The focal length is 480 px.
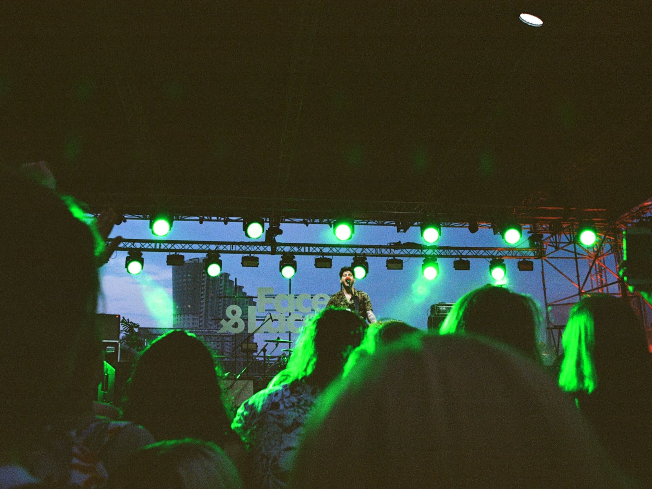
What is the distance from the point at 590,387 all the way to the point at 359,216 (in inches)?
302

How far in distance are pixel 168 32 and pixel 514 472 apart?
610 centimetres

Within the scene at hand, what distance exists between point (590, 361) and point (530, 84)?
5.32 m

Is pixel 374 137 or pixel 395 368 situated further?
pixel 374 137

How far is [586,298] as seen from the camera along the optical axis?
219cm

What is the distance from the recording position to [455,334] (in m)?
0.59

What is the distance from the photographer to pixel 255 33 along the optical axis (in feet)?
18.3

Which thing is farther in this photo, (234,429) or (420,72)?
(420,72)

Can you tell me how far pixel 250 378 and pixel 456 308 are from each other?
7940 millimetres

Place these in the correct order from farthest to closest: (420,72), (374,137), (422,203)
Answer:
1. (422,203)
2. (374,137)
3. (420,72)

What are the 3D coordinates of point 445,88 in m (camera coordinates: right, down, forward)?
(1.63, -2.13, 6.47)

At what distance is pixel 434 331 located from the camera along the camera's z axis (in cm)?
73

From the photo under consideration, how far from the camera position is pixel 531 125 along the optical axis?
7254 millimetres

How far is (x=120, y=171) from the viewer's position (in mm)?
8812

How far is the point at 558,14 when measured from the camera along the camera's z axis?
4.86 m

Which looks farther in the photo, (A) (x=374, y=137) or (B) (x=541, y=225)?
(B) (x=541, y=225)

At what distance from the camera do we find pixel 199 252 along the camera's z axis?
36.3 feet

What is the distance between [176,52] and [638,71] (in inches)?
231

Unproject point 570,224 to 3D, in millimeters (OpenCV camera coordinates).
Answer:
(4990, -414, 9639)

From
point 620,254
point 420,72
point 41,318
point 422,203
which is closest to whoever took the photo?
point 41,318

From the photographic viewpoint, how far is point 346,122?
7253 mm

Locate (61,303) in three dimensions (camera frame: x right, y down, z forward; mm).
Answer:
(-351, 78, 644)

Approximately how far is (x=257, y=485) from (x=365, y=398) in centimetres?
204
